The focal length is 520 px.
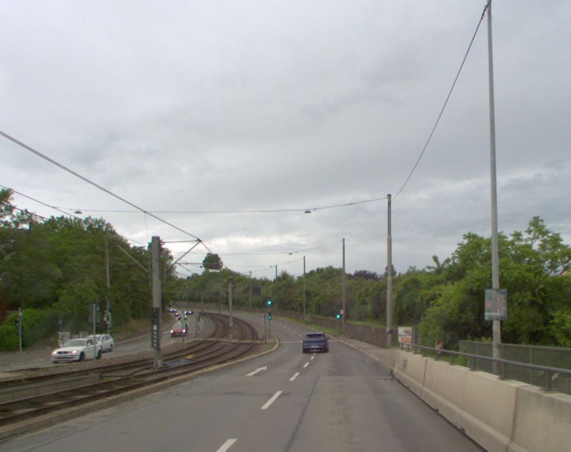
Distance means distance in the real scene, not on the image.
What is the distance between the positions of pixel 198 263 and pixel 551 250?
16370 millimetres

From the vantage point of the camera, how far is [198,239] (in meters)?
26.9

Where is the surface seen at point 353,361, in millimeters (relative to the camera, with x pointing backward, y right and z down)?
(-24630, 3377, 6508)

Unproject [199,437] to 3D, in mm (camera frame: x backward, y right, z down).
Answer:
(-7322, -1250, 3032)

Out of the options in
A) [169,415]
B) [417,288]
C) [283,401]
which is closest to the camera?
[169,415]

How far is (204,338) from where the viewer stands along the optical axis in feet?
192

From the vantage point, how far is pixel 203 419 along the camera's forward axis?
8.92 meters

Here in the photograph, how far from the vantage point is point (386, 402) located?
10412 mm

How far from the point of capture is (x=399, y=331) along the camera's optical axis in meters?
36.0

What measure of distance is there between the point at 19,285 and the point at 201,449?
6263 centimetres

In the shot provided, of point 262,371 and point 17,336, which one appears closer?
point 262,371

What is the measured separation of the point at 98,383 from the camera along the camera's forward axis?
16.3m

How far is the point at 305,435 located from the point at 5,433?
173 inches

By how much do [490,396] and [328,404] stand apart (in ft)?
15.3

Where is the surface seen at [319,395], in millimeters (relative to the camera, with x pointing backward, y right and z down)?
(-11742, 825, 3919)

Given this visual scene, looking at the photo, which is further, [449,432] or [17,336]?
[17,336]

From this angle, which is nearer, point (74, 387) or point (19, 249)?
point (74, 387)

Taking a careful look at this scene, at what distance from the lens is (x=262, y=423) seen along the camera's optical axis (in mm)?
8334

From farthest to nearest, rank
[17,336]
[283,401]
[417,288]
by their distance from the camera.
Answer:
1. [17,336]
2. [417,288]
3. [283,401]

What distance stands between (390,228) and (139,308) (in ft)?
179

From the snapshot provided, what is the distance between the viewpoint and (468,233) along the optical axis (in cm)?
2334

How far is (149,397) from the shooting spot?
12.2 meters

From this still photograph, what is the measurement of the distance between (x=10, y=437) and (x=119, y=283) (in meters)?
62.3
